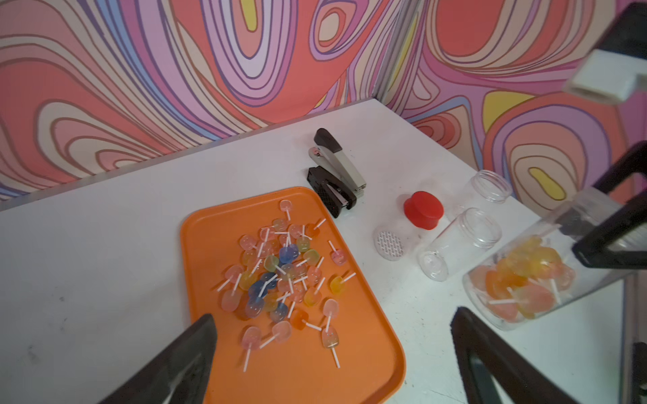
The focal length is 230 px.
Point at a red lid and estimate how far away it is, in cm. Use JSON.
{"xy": [423, 206], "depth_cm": 43.1}
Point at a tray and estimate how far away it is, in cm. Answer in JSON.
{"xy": [293, 372], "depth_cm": 25.6}
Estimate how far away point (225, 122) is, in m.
0.487
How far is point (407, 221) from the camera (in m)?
0.440
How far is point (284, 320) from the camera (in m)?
0.286
